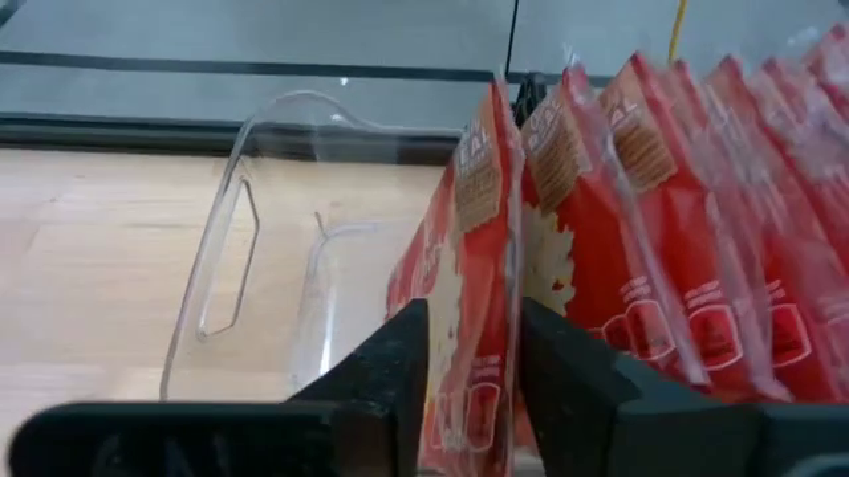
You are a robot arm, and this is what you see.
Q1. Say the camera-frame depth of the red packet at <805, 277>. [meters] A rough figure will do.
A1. 0.10

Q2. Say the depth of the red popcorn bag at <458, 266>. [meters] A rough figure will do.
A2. 0.12

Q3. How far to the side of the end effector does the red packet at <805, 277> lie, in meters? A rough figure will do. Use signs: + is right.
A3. +0.08

